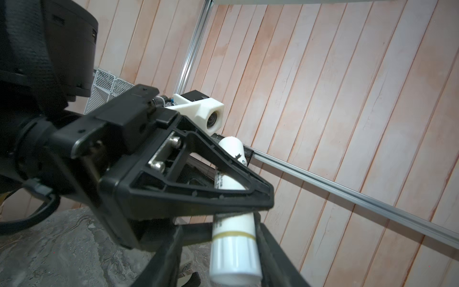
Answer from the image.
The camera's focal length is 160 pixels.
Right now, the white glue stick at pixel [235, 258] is 2 centimetres from the gripper tips.
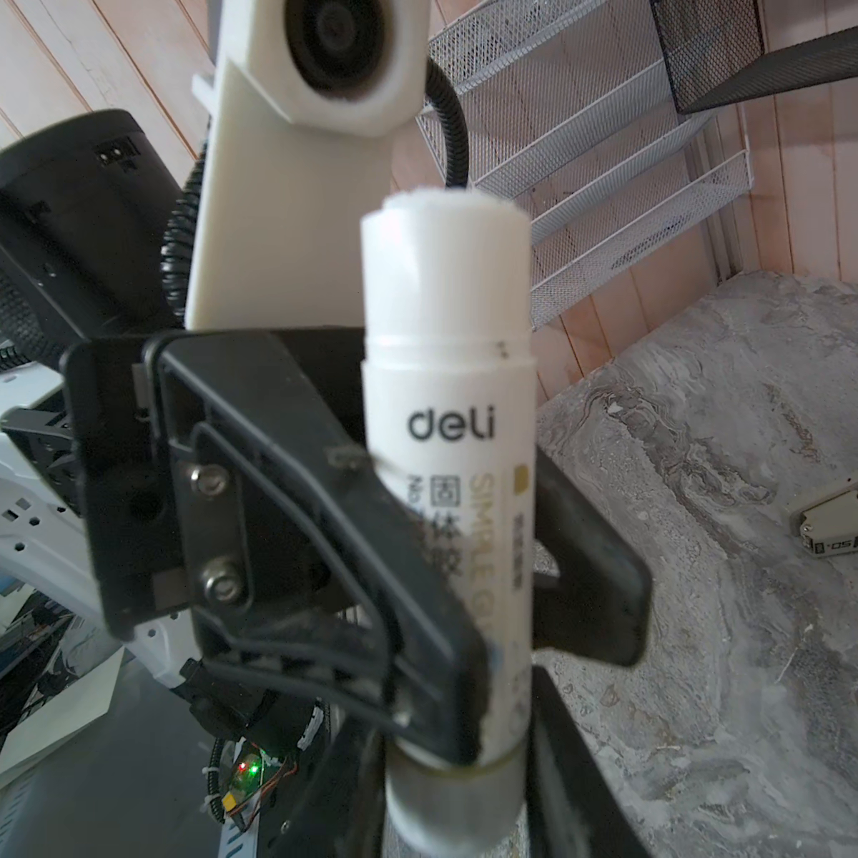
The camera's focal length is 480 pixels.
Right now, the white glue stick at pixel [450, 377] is 7 centimetres from the gripper tips.
